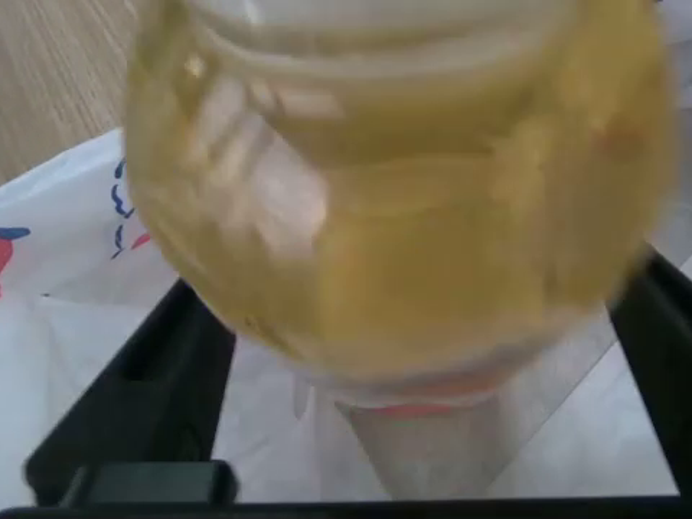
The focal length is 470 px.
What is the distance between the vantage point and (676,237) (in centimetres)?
17.2

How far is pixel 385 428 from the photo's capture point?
16.0cm

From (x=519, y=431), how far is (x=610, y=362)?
0.132 ft

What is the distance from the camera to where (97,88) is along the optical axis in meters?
0.267

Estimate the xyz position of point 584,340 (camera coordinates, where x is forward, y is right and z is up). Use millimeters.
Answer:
(162, 85, -29)

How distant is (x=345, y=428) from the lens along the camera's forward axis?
0.162 meters

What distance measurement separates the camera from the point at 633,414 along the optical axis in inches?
5.76

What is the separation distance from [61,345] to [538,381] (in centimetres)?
18.2

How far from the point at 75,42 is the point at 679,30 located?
31.6 cm

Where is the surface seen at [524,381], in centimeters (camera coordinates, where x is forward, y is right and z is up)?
(16.0, 6.2, -4.2)

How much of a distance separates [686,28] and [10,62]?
1.151 feet

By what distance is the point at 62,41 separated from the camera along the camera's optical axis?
29.1 cm

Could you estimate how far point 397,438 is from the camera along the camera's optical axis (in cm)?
15.8

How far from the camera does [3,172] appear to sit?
0.247 metres

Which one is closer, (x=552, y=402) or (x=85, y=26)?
(x=552, y=402)

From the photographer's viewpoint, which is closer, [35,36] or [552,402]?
[552,402]

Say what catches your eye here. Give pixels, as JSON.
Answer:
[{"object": "bag", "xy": [20, 231]}, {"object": "bottle", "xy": [395, 173]}]
